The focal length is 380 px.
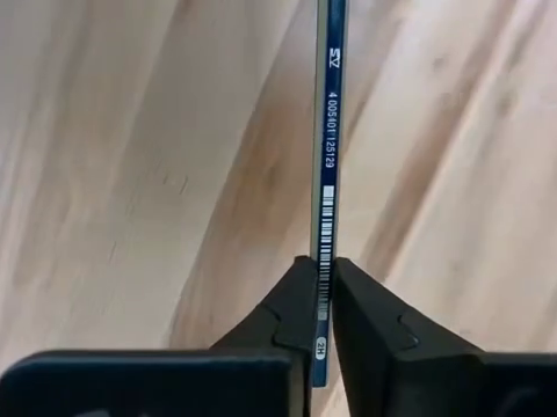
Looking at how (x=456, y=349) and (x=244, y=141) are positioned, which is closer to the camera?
(x=456, y=349)

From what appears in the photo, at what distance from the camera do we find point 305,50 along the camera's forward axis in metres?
0.156

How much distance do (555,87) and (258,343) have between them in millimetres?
184

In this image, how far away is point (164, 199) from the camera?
0.543 ft

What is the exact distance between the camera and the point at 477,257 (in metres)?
0.179

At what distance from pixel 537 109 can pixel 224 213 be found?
151mm

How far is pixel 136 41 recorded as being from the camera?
0.152m

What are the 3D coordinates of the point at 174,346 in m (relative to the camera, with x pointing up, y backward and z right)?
(-0.066, -0.180, -0.049)

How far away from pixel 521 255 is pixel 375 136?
9.7 cm

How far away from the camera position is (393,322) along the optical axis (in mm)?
68

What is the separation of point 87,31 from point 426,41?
0.455ft

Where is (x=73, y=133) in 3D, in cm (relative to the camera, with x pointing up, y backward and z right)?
(3.1, -15.8, -8.4)

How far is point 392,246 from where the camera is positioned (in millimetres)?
176

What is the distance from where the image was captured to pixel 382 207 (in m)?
0.171

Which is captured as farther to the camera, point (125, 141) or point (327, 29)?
point (125, 141)

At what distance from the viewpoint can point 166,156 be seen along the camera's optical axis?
162mm

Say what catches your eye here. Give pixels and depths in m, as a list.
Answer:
- dark pencil (327,139): 0.097 m
